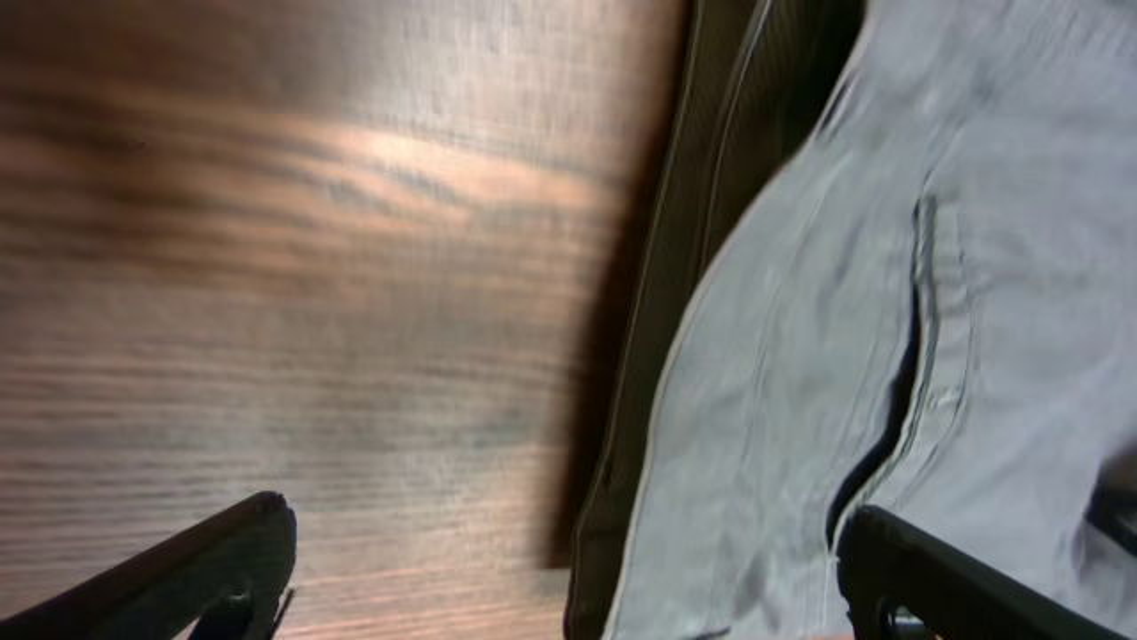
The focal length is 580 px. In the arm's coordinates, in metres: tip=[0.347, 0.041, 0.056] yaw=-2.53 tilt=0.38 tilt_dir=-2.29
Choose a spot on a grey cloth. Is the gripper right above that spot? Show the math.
Grey cloth: pixel (946, 212)
Spot straight below the gripper: (475, 361)
Error right in the picture ≈ 0.162 m
Error up in the picture ≈ 0.031 m
Picture right, in the arm's axes = (cos(yaw), sin(yaw)) = (cos(-2.53), sin(-2.53)) = (-0.819, -0.574)
Picture up, in the arm's axes = (-sin(yaw), cos(yaw)) = (0.574, -0.819)
Move = error right × picture right + error up × picture up = 0.162 × (-0.819, -0.574) + 0.031 × (0.574, -0.819) = (-0.115, -0.118) m
Goal = tip + move = (0.347, 0.041) + (-0.115, -0.118) = (0.232, -0.077) m
Length of the move = √((-0.115)² + (-0.118)²) = 0.165 m
Lined up (within 0.02 m)? 0.165 ≥ 0.02, so no
